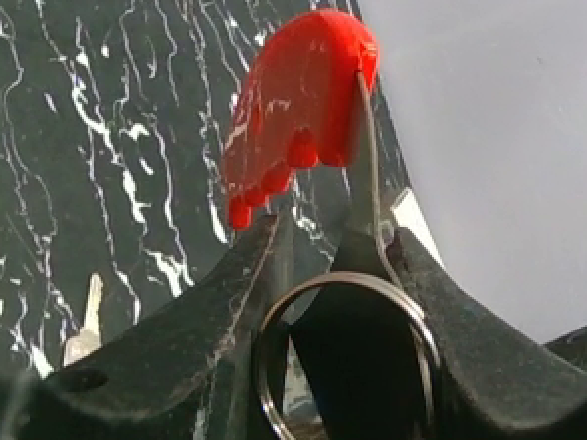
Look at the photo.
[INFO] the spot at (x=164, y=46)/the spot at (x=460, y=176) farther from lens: the spot at (x=460, y=176)
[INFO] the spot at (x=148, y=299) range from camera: 410 mm
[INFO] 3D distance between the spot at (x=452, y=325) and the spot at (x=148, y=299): 331 mm
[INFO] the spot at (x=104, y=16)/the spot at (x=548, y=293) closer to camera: the spot at (x=104, y=16)
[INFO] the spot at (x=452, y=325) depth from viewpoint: 93 mm
